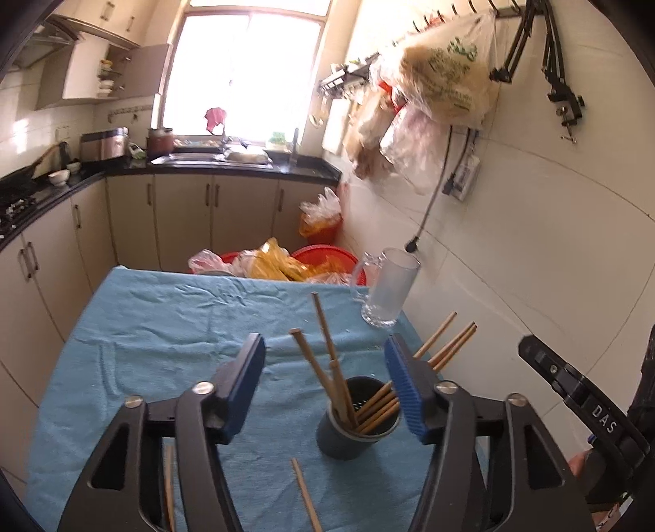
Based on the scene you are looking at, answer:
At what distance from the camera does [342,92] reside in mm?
1373

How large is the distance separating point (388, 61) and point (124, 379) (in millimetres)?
805

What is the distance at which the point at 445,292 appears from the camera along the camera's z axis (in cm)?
59.2

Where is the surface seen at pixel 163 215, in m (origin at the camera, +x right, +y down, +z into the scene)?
(-0.969, -0.303, 1.240)

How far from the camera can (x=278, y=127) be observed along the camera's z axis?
66.42 inches

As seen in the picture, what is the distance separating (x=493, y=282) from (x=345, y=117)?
4.142 feet

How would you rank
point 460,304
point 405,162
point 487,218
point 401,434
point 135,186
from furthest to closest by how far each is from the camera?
point 135,186 > point 405,162 > point 460,304 > point 487,218 > point 401,434

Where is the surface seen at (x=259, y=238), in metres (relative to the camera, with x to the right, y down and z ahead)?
(-0.411, -0.164, 1.477)

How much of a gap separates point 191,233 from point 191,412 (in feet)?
4.995

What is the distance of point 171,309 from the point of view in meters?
0.408

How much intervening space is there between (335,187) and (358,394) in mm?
1297

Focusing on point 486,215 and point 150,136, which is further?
point 150,136

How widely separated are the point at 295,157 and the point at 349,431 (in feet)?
5.831

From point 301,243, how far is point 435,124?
1.122 meters

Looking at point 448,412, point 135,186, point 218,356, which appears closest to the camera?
point 448,412

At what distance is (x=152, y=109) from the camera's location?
1258 mm

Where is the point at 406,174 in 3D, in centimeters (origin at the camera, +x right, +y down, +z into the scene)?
(21.3, -24.5, 62.2)

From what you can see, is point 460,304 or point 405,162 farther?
point 405,162

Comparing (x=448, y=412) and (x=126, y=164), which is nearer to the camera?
(x=448, y=412)

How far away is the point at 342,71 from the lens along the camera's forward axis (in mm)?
1048

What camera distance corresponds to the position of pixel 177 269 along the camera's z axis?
1.440m

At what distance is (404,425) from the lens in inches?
12.58

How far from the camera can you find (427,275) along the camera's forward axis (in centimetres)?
67.0
